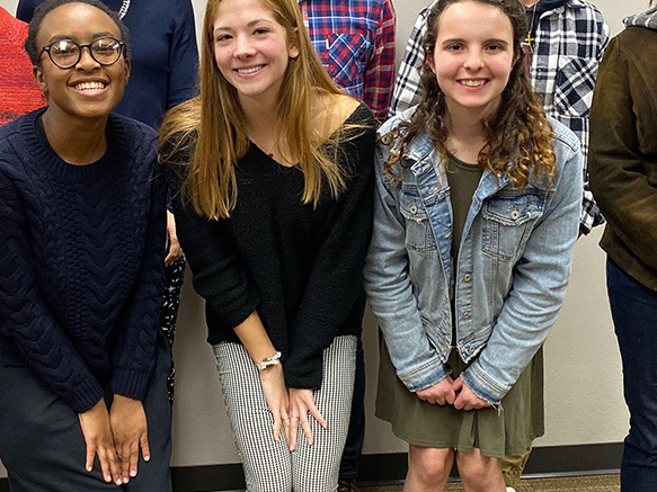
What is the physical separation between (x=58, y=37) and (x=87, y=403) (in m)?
0.73

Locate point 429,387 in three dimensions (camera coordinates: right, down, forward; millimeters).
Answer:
(213, 302, 1842)

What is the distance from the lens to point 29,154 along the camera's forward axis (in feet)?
5.34

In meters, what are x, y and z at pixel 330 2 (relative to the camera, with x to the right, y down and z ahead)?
(0.01, -0.67, 2.32)

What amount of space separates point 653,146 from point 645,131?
0.04 m

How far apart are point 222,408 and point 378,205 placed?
1165mm

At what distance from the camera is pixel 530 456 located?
2904 millimetres

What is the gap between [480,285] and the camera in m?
1.83

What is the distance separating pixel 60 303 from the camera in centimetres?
169

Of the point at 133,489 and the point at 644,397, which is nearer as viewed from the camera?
the point at 133,489

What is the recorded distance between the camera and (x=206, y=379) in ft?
8.93

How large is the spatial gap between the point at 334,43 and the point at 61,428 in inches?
49.0

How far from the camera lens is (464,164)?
1813mm

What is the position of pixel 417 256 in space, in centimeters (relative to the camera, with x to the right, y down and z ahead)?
(19, 2, 184)

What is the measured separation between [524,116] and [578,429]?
1.54 meters

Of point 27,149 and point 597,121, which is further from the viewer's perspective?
point 597,121

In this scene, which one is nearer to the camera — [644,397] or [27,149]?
[27,149]

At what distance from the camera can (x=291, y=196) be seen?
179cm

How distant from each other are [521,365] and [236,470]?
126cm

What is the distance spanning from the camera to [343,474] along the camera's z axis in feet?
8.43

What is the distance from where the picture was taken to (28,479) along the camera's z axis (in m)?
1.67
